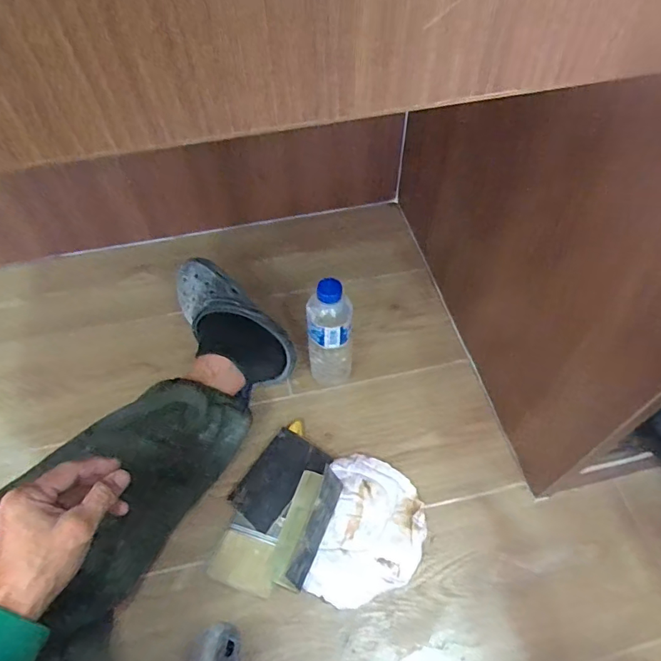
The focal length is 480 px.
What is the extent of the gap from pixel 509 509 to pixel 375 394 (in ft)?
0.80

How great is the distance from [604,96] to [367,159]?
57.8 cm

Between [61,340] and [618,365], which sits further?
[61,340]

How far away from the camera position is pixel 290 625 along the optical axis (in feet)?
1.87

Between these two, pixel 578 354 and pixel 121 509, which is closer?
pixel 121 509

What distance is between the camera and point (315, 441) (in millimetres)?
699

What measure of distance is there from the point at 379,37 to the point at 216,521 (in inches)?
24.23

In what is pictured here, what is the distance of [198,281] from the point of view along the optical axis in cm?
75.8

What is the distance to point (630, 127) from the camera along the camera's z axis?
0.38 meters

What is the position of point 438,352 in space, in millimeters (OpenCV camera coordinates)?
(176, 35, 784)

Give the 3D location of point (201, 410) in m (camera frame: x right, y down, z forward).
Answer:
(-0.164, 0.102, 0.611)

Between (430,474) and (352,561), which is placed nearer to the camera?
(352,561)

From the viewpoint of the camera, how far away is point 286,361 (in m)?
0.69

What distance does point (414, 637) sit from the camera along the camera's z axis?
1.846 feet

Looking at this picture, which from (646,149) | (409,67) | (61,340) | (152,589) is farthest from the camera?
(61,340)

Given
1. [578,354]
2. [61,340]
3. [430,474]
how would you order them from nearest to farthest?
[578,354] → [430,474] → [61,340]

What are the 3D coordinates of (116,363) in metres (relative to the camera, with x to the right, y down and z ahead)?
(-0.361, 0.056, 0.810)

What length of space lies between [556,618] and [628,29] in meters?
0.64

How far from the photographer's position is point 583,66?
0.15m

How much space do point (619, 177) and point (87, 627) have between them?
649 mm

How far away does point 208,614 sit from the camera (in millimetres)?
572

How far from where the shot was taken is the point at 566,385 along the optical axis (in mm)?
535

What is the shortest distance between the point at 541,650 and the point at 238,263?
0.73m
